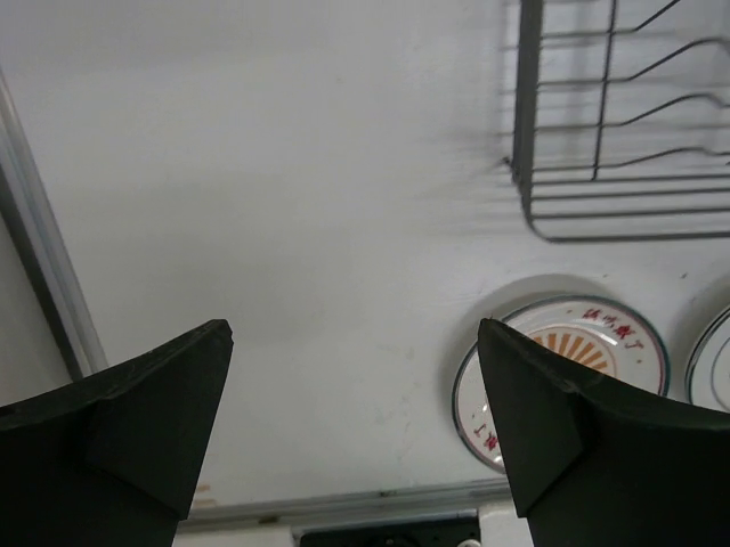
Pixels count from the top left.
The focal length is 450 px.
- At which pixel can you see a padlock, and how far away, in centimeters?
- I can't tell, because I don't see any padlock.
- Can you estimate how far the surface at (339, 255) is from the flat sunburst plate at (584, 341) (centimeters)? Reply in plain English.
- Best guess: 23.6 centimeters.
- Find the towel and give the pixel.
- I can't spot any towel.
